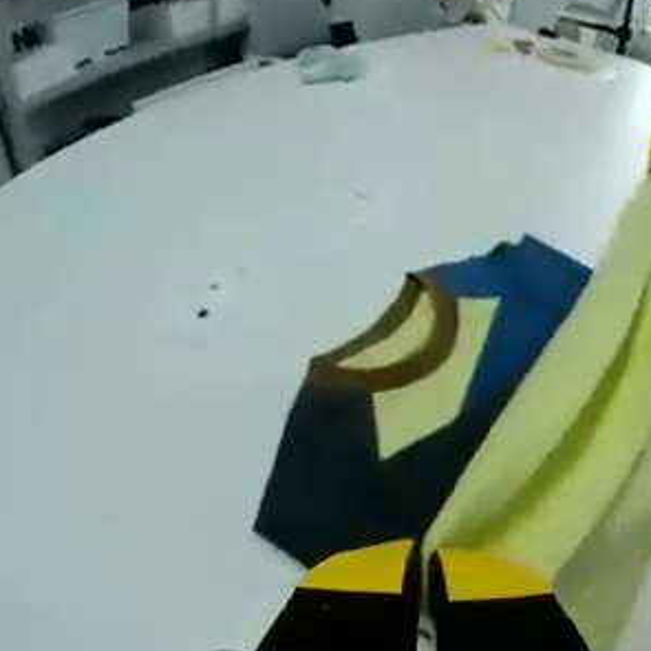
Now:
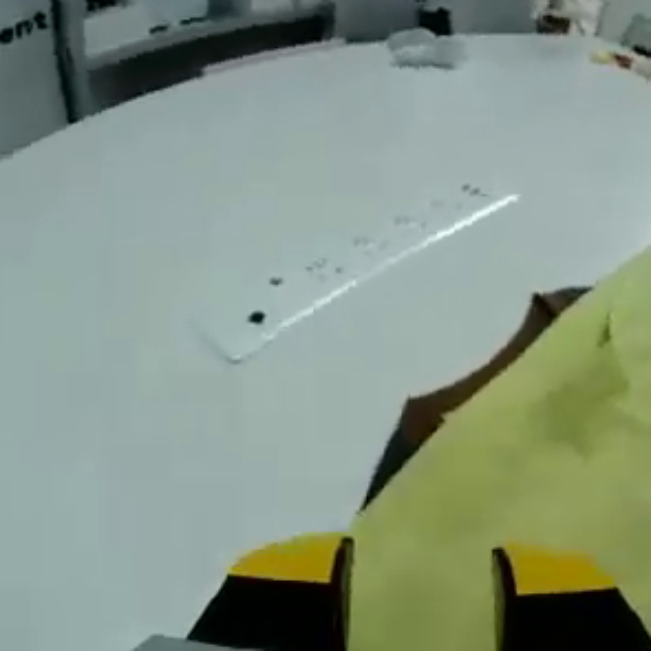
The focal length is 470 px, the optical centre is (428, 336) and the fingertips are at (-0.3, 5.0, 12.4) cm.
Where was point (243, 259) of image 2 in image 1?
[189, 270]
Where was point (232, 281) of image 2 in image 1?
[185, 289]
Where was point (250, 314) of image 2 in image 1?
[201, 311]
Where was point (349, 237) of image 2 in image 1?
[281, 242]
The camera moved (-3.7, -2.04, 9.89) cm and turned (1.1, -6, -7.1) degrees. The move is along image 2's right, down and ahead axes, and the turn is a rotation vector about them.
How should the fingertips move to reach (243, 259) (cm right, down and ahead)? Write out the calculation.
In image 1: (189, 270)
Lens distortion: too large to triangulate
Depth by eye ≈ 30.7 cm
Right of the camera ≈ -12.9 cm
Down from the camera ≈ -5.4 cm
From the fingertips = (right, down, depth) - fingertips = (-12.9, -5.4, 30.7) - (-0.3, 5.0, 12.4) = (-12.6, -10.4, 18.3) cm
Between the fingers? no
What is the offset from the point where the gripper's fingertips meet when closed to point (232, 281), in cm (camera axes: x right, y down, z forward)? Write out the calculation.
In image 1: (185, 289)
Lens distortion: too large to triangulate
Depth by eye ≈ 28.9 cm
Right of the camera ≈ -12.9 cm
Down from the camera ≈ -3.6 cm
From the fingertips = (right, down, depth) - fingertips = (-12.9, -3.6, 28.9) - (-0.3, 5.0, 12.4) = (-12.6, -8.6, 16.5) cm
Between the fingers? no
